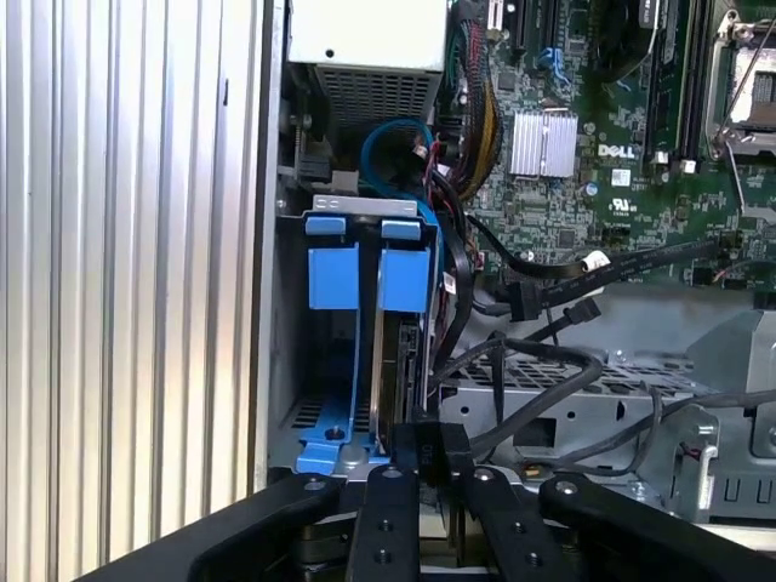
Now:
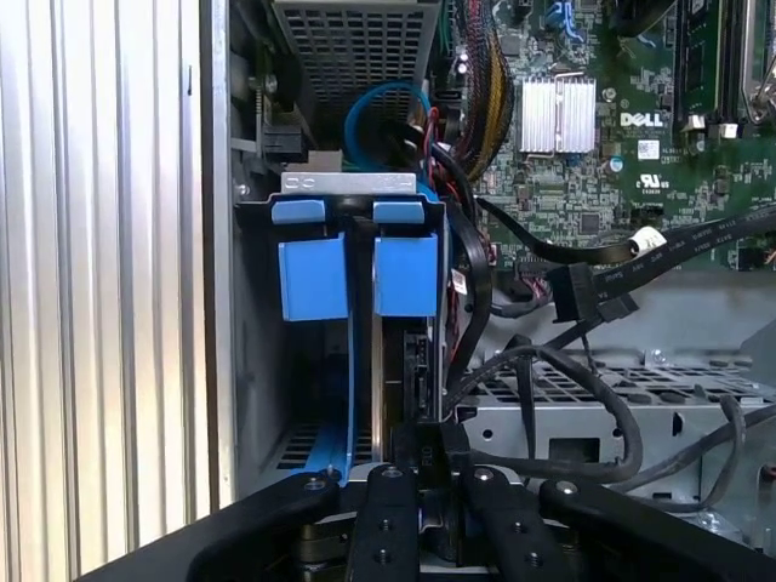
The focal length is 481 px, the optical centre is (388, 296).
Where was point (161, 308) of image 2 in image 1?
[191, 291]
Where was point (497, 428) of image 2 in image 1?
[473, 406]
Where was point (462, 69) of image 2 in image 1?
[463, 100]
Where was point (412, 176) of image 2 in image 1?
[414, 202]
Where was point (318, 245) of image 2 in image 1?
[338, 252]
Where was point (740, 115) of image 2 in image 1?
[700, 153]
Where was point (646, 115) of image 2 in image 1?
[621, 148]
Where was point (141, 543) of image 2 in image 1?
[163, 493]
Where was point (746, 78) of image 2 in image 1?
[708, 120]
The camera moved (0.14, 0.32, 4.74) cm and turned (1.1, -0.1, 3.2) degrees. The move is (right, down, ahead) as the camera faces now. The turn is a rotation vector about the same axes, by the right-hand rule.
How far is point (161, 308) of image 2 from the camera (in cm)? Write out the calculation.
Same point in image 1: (191, 291)
Lens distortion: small
With the camera's turn undone = (191, 291) rotated by (-1.1, 0.1, -3.2) degrees = (192, 311)
Shift in x = 192 - 161 = 31 px
Pixels from centre = 192 - 388 = -196 px
Depth = (focal length * move right - pixels from centre * move ahead) / shift = (481 * 0.14 - (-196) * 4.74) / 31 = (67.34 - (-929.04)) / 31 = 996.38 / 31 = 32.1 cm
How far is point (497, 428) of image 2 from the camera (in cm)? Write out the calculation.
Same point in image 1: (473, 406)
Lens distortion: small
With the camera's turn undone = (473, 406) rotated by (-1.1, 0.1, -3.2) degrees = (481, 411)
Shift in y = 411 - 428 = -17 px
Pixels from centre = 411 - 296 = 115 px
Depth = (focal length * move down - pixels from centre * move ahead) / shift = (481 * 0.32 - 115 * 4.74) / (-17) = (153.92 - 545.1) / (-17) = -391.18 / (-17) = 23.0 cm
